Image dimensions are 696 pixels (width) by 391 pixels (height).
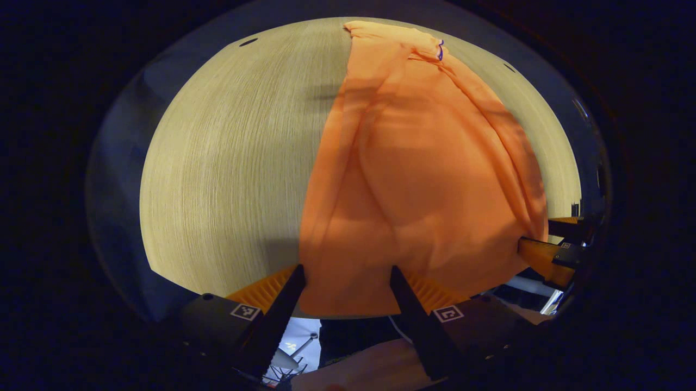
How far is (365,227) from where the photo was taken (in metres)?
0.138

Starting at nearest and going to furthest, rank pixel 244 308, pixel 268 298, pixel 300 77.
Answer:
1. pixel 244 308
2. pixel 268 298
3. pixel 300 77

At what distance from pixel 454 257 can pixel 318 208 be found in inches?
5.34

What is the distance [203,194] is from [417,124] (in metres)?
0.241

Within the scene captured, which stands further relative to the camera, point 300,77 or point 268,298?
point 300,77

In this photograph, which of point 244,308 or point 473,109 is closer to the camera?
point 244,308

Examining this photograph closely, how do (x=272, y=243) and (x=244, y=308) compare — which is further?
(x=272, y=243)

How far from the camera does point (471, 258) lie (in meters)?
0.132

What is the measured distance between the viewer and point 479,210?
0.455 ft

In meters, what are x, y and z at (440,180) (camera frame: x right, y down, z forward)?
(0.082, -0.020, 0.140)

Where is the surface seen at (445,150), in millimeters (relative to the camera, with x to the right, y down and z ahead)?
(93, -55, 143)

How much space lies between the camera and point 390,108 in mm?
148

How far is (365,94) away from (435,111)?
0.255 feet

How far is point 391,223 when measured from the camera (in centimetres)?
13.7

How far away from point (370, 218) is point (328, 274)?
6.6 centimetres

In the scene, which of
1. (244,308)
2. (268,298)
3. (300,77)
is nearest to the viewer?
(244,308)

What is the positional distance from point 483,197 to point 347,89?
19.2cm

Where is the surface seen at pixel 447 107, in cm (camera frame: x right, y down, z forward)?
(11.4, -12.0, 14.9)

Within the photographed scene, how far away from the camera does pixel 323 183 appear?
0.143m

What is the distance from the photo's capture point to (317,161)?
0.479ft

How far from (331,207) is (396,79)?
18.2cm

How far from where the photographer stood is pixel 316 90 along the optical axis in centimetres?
15.4

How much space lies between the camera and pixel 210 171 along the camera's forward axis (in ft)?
0.478
